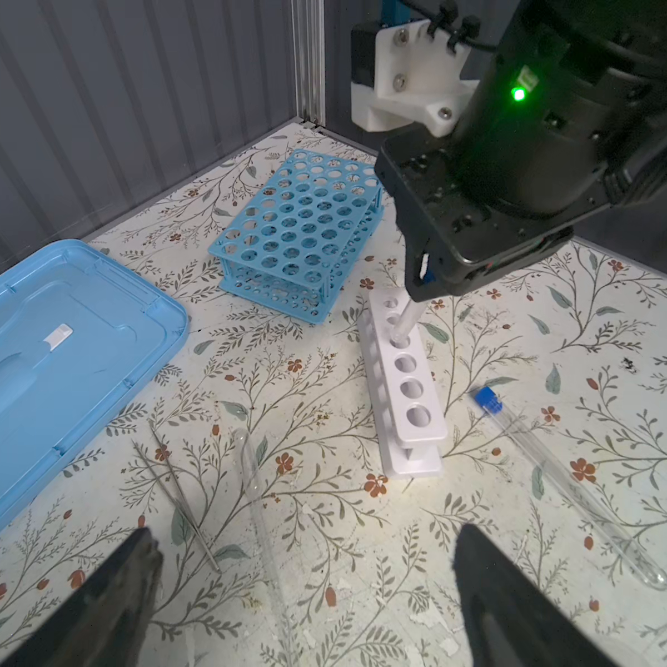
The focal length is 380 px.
Which half of the photo should I crop off to remove the smooth blue plastic cap at 486,397, left or right?
=> right
Which direction, left or right, would you tug the smooth blue plastic cap at 486,397 to get it nearer the middle of the image?
=> left
